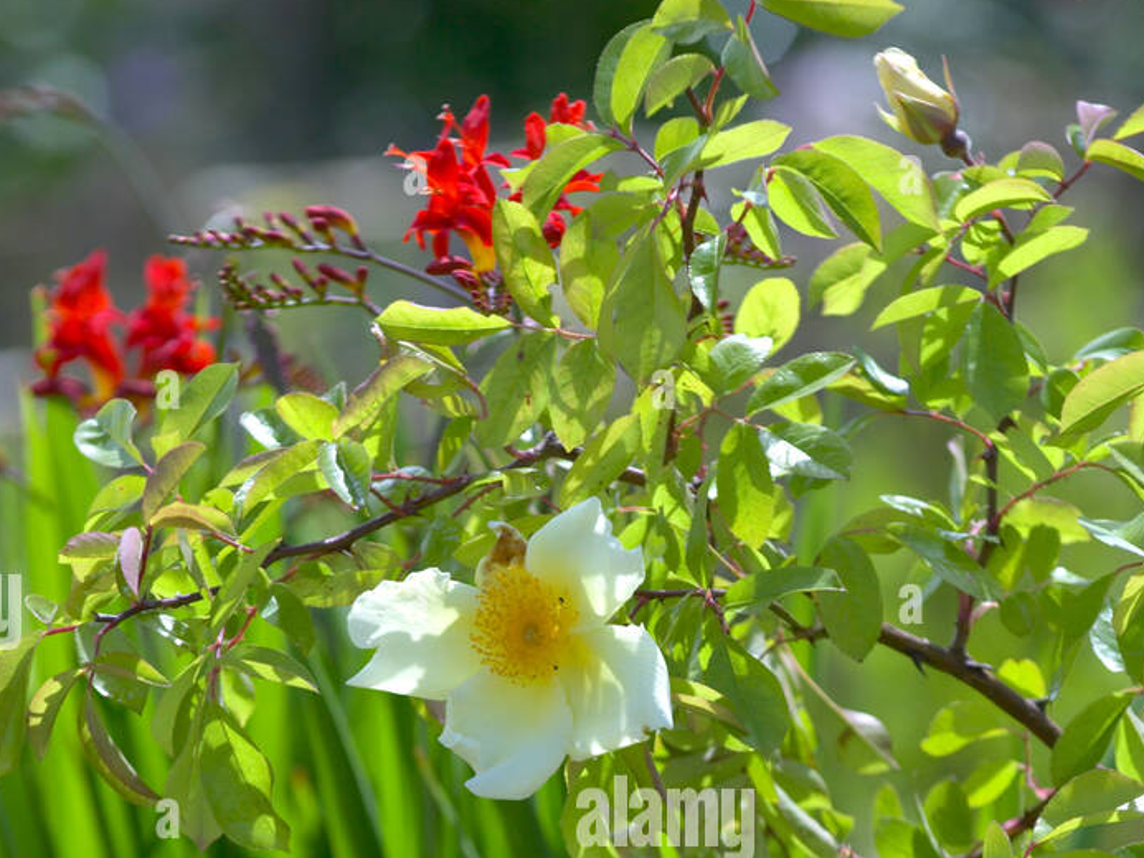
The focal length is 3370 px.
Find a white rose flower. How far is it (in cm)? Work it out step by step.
Location: (522, 652)
Edge pixels: (350, 639), (661, 652)
Size in the image = √((661 − 350)² + (652 − 639)²) = 311 px
Real size ≈ 9.2 cm
Distance = focal length × real size / size in the image = 3370 × 9.2 / 311 = 99.7 cm
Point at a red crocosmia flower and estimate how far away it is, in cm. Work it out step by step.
Location: (476, 185)
Edge pixels: (405, 235), (585, 111)
Size in the image = √((585 − 405)² + (235 − 111)²) = 219 px
Real size ≈ 7.0 cm
Distance = focal length × real size / size in the image = 3370 × 7.0 / 219 = 107.7 cm
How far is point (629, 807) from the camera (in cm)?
107.3
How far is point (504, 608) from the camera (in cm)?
101.0
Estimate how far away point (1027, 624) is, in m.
1.131
